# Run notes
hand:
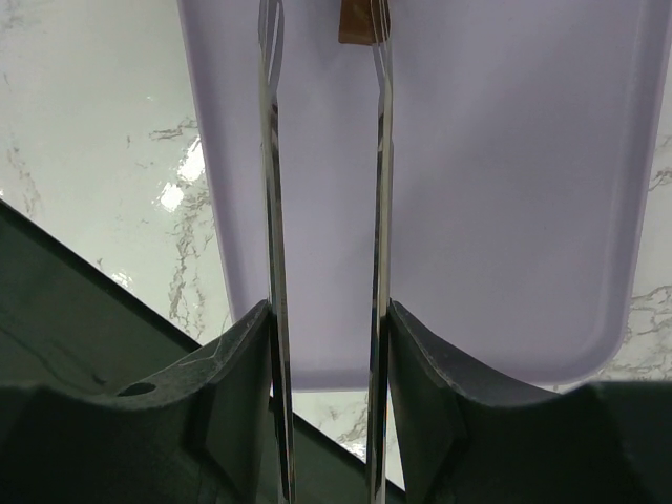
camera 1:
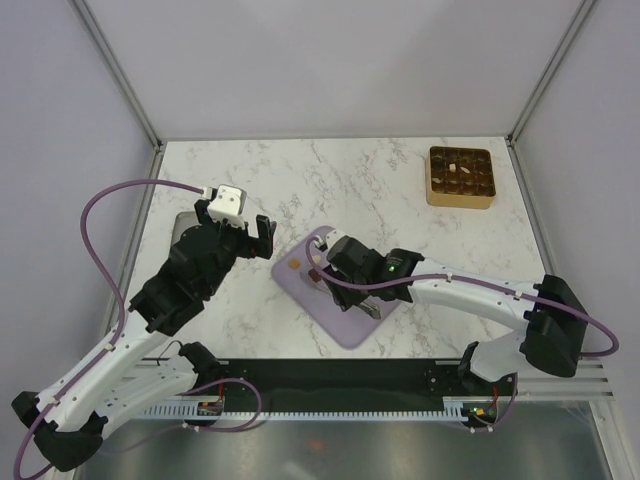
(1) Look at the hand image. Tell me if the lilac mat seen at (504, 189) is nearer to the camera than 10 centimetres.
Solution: No.
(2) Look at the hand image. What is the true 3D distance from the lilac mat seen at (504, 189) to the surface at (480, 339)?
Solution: Approx. 9.0 centimetres.
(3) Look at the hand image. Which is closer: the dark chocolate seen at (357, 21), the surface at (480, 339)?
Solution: The dark chocolate seen at (357, 21).
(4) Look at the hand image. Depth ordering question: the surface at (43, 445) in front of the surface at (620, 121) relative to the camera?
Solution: Yes.
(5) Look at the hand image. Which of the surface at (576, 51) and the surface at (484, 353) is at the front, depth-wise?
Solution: The surface at (576, 51).
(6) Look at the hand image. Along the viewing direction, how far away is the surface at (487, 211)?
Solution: Approx. 22.1 centimetres.
